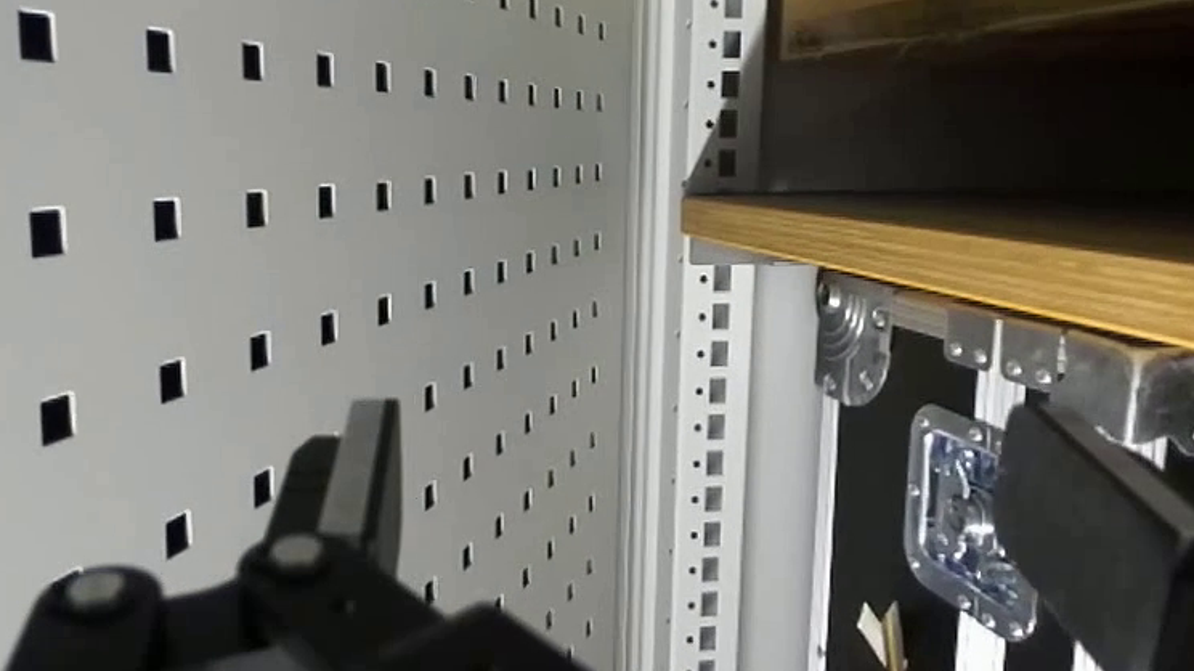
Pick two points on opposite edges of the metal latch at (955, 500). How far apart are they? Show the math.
Real size ≈ 11.8 cm
Opposite edges: (934, 405), (985, 630)
Size in the image = √((985 - 934)² + (630 - 405)²) = 231 px
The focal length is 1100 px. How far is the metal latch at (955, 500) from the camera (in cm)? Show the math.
Distance = focal length × real size / size in the image = 1100 × 11.8 / 231 = 56.2 cm
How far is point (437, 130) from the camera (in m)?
0.400
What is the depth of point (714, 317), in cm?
73.3
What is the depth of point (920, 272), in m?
0.446
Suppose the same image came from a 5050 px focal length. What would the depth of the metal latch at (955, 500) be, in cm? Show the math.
Distance = focal length × real size / size in the image = 5050 × 11.8 / 231 = 258.0 cm
